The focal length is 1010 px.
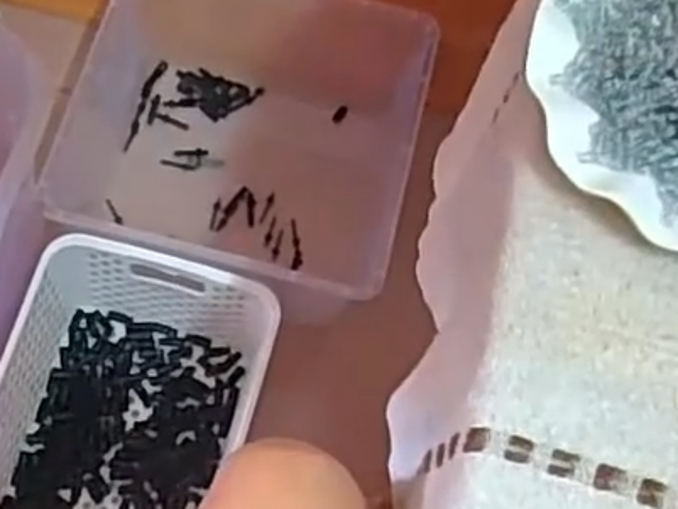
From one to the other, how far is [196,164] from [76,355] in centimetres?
23.1

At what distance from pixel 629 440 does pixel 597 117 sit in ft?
0.47

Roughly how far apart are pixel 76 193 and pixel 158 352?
6.45 inches

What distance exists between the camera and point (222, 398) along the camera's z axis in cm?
90.4

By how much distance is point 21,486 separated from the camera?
2.762 ft

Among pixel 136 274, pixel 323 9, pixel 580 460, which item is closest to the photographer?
pixel 580 460

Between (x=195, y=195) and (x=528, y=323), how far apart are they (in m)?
0.61

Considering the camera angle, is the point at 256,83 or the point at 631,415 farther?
the point at 256,83

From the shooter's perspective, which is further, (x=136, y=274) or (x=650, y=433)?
(x=136, y=274)

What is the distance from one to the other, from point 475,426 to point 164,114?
682mm

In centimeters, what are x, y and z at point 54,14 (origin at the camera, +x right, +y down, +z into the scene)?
(-29.8, -25.2, 104.8)

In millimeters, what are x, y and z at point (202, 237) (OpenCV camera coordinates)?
(-134, -17, 979)

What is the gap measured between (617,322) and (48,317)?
552mm

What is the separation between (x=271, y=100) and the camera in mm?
1044

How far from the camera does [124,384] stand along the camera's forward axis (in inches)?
35.28

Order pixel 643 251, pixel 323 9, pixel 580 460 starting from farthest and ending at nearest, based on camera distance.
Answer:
pixel 323 9, pixel 643 251, pixel 580 460

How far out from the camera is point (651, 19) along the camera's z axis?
48.3 centimetres

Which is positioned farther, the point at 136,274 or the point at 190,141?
the point at 190,141

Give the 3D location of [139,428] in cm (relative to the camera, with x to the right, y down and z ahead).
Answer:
(-17.8, 15.5, 88.3)

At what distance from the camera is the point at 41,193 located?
2.683 feet

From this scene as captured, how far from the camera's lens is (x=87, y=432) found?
2.856ft

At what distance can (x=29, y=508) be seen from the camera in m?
0.83

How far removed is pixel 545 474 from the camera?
1.336 ft
